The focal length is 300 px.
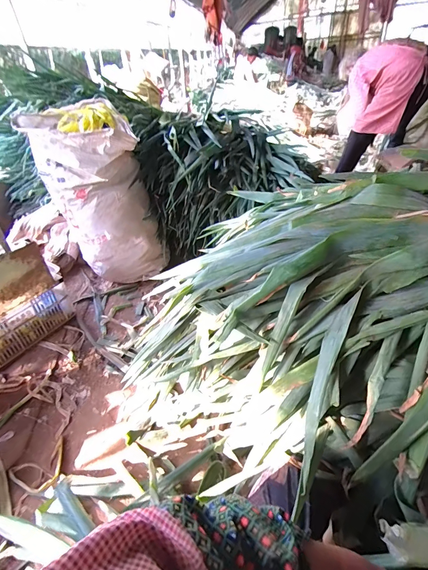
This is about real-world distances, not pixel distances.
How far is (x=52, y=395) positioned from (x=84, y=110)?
1140 millimetres

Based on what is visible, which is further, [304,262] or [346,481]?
[346,481]

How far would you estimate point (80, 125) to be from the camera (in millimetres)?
1266

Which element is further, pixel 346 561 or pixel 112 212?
pixel 112 212

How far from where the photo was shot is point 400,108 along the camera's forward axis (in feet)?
5.966

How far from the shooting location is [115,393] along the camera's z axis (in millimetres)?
1009

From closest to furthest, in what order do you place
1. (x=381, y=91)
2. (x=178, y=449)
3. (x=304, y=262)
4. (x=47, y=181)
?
(x=304, y=262) < (x=178, y=449) < (x=47, y=181) < (x=381, y=91)

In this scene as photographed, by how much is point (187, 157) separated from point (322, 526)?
4.563ft

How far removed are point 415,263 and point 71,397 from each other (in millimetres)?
1038

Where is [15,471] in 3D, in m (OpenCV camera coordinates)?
(-0.534, 0.501, 0.812)

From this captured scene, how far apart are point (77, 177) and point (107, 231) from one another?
9.68 inches

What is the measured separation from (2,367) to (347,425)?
1.121 m

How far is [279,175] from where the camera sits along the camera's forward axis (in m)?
1.463

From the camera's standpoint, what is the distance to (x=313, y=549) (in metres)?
0.329

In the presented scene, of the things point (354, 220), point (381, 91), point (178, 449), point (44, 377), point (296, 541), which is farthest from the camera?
point (381, 91)

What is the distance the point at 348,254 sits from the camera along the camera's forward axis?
0.462 meters

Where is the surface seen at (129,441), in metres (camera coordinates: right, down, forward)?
(-0.239, 0.443, 0.853)

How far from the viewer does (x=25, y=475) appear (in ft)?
2.659

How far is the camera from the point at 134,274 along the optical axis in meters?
1.499

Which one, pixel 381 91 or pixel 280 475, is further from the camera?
pixel 381 91

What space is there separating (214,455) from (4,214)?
1.885 metres

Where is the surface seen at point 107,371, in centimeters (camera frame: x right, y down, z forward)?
(-38.0, 30.8, 107.9)

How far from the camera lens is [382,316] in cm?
43.8
